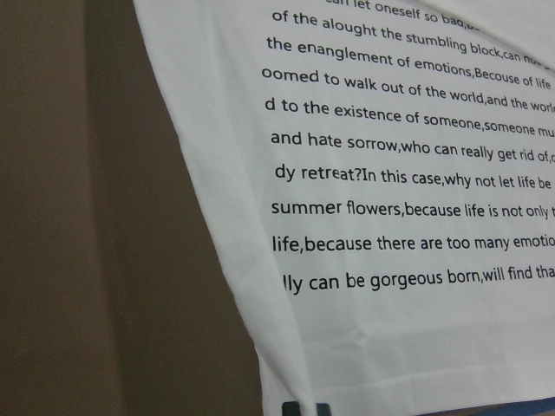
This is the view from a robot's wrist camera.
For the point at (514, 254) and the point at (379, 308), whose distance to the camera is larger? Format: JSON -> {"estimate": "point at (514, 254)"}
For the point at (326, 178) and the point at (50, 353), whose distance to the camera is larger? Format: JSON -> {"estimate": "point at (326, 178)"}
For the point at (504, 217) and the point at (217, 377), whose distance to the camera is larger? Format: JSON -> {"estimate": "point at (504, 217)"}
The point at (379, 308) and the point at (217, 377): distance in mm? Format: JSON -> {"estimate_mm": 103}
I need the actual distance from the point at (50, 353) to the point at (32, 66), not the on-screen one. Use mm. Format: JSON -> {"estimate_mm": 152}
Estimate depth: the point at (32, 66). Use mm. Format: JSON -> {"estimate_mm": 219}
